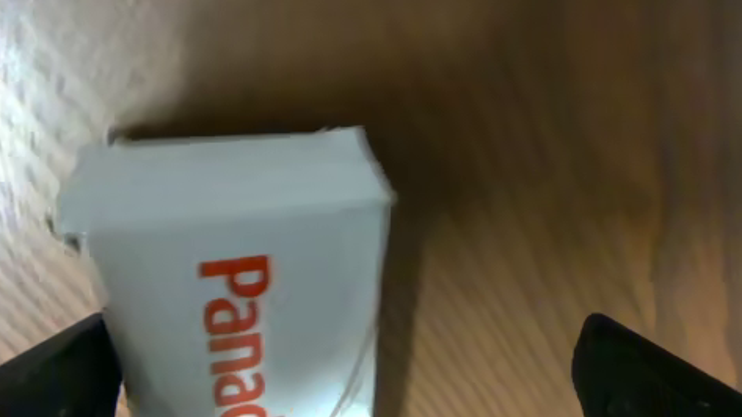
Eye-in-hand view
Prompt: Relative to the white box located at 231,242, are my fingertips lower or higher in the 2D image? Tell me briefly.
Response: In the 2D image, the fingertips appear lower than the white box located at 231,242.

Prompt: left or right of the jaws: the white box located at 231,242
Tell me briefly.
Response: The white box located at 231,242 is positioned to the gripper's left.

